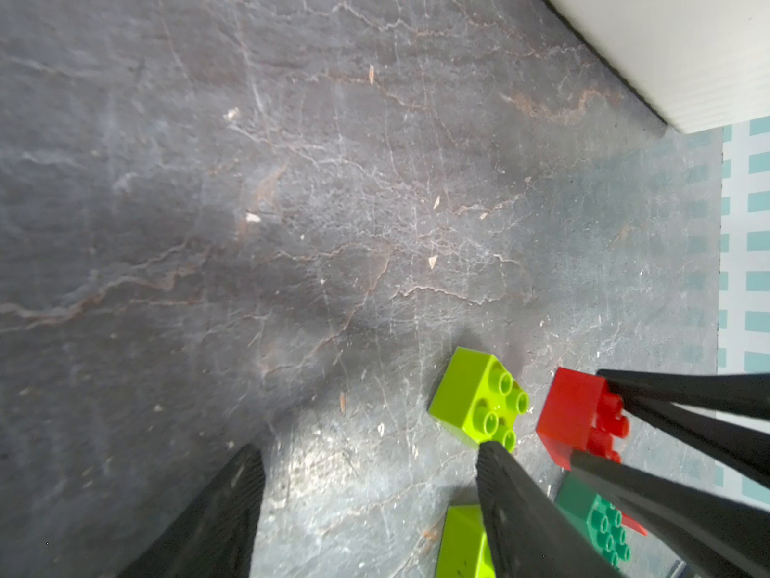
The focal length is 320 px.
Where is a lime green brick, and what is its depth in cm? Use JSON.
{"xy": [480, 400], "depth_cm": 13.0}
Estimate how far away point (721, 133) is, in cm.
51.4
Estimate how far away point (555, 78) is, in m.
0.202
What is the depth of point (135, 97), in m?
0.081
